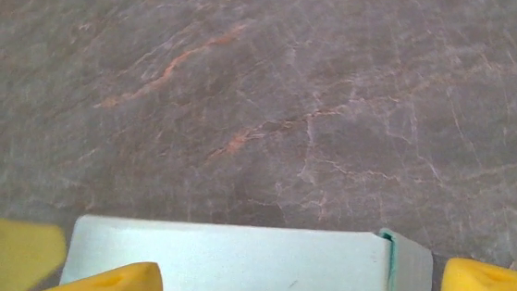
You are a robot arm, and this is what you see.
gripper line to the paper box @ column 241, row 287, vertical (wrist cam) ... 30 millimetres down
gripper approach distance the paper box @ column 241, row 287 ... 24 millimetres
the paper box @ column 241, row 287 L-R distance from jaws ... 21 millimetres to the left
